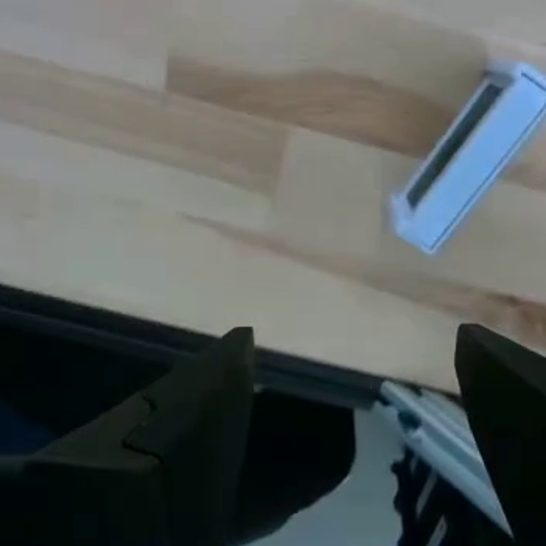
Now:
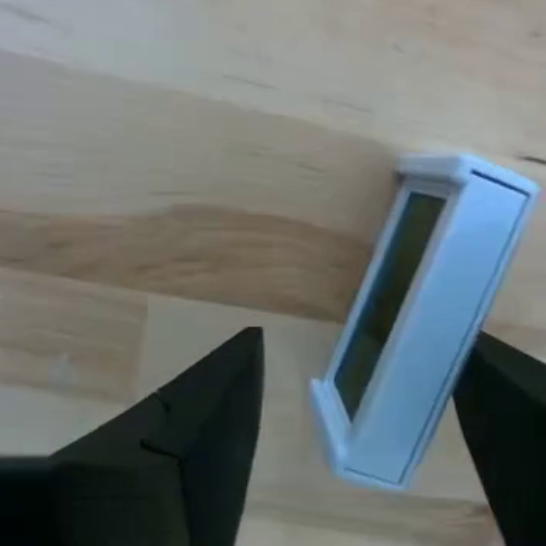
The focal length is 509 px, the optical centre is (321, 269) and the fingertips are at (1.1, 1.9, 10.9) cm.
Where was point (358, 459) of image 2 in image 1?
[410, 229]
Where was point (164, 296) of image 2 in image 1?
[301, 128]
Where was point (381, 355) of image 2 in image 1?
[434, 181]
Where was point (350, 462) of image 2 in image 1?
[405, 230]
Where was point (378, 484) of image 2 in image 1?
[418, 246]
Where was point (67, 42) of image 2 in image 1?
out of view
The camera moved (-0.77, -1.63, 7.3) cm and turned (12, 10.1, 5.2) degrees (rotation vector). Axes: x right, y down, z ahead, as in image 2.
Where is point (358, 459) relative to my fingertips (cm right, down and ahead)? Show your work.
Match in image 1: (410, 229)
Lens distortion: small
With the camera's turn undone = (410, 229) rotated by (-12, -10.1, -5.2) degrees = (320, 332)
Parallax in y = 332 − 459 = -127 px
Pixels from centre = 332 − 269 = 63 px
Depth = (focal length × move down − pixels from centre × move ahead) ÷ parallax = (509 × (-1.63) − 63 × 7.3) ÷ (-127) = (-829.67 − 459.9) ÷ (-127) = -1289.57 ÷ (-127) = 10.2 cm
Right of the camera = (x − centre x) × depth ÷ focal length = (358 − 321) × 10.2 ÷ 509 = 0.7 cm
Down from the camera = (y − centre y) × depth ÷ focal length = (459 − 269) × 10.2 ÷ 509 = 3.8 cm
From the fingertips = (right, down, depth) − fingertips = (0.7, 3.8, 10.2) − (1.1, 1.9, 10.9) = (-0.4, 1.9, -0.7) cm
Is that point where the fingertips would close? maybe
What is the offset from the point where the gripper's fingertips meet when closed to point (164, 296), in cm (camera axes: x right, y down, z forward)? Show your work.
Match in image 1: (301, 128)
Lens distortion: small
With the camera's turn undone = (301, 128) rotated by (-12, -10.1, -5.2) degrees = (204, 243)
Parallax in y = 243 − 296 = -53 px
Pixels from centre = 243 − 269 = -26 px
Depth = (focal length × move down − pixels from centre × move ahead) ÷ parallax = (509 × (-1.63) − (-26) × 7.3) ÷ (-53) = (-829.67 − (-189.8)) ÷ (-53) = -639.87 ÷ (-53) = 12.1 cm
Right of the camera = (x − centre x) × depth ÷ focal length = (164 − 321) × 12.1 ÷ 509 = -3.7 cm
Down from the camera = (y − centre y) × depth ÷ focal length = (296 − 269) × 12.1 ÷ 509 = 0.6 cm
From the fingertips = (right, down, depth) − fingertips = (-3.7, 0.6, 12.1) − (1.1, 1.9, 10.9) = (-4.8, -1.3, 1.2) cm
Is that point where the fingertips would close? no
